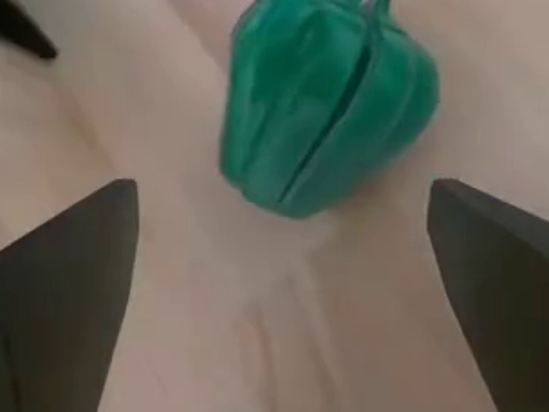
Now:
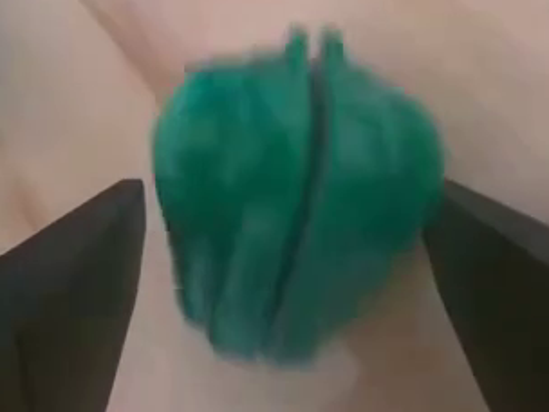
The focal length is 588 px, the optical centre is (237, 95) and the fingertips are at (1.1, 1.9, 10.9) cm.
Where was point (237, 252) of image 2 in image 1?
[279, 131]
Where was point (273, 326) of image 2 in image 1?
[289, 189]
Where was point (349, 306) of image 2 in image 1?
[349, 186]
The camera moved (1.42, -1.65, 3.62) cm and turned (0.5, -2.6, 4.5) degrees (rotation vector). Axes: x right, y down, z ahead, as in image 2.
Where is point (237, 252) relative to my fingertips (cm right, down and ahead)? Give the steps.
In image 1: (279, 131)
Lens distortion: small
Corrected for the turn = (279, 131) rotated by (-0.5, 2.6, -4.5) degrees = (309, 132)
Disparity in y = 132 - 252 = -120 px
Pixels from centre = 132 - 95 = 37 px
Depth = (focal length * move down - pixels from centre * move ahead) / disparity = (588 * (-1.65) - 37 * 3.62) / (-120) = (-970.2 - 133.94) / (-120) = -1104.14 / (-120) = 9.2 cm
Right of the camera = (x - centre x) * depth / focal length = (237 - 237) * 9.2 / 588 = 0.0 cm
Down from the camera = (y - centre y) * depth / focal length = (252 - 95) * 9.2 / 588 = 2.5 cm
From the fingertips = (right, down, depth) - fingertips = (0.0, 2.5, 9.2) - (1.1, 1.9, 10.9) = (-1.1, 0.6, -1.7) cm
Would closing now pinch that exact spot? yes
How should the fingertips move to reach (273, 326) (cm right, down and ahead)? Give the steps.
In image 1: (289, 189)
Lens distortion: small
Corrected for the turn = (289, 189) rotated by (-0.5, 2.6, -4.5) degrees = (324, 189)
Disparity in y = 189 - 326 = -137 px
Pixels from centre = 189 - 95 = 94 px
Depth = (focal length * move down - pixels from centre * move ahead) / disparity = (588 * (-1.65) - 94 * 3.62) / (-137) = (-970.2 - 340.28) / (-137) = -1310.48 / (-137) = 9.6 cm
Right of the camera = (x - centre x) * depth / focal length = (273 - 237) * 9.6 / 588 = 0.6 cm
Down from the camera = (y - centre y) * depth / focal length = (326 - 95) * 9.6 / 588 = 3.8 cm
From the fingertips = (right, down, depth) - fingertips = (0.6, 3.8, 9.6) - (1.1, 1.9, 10.9) = (-0.5, 1.9, -1.3) cm
Would closing now pinch that exact spot? maybe
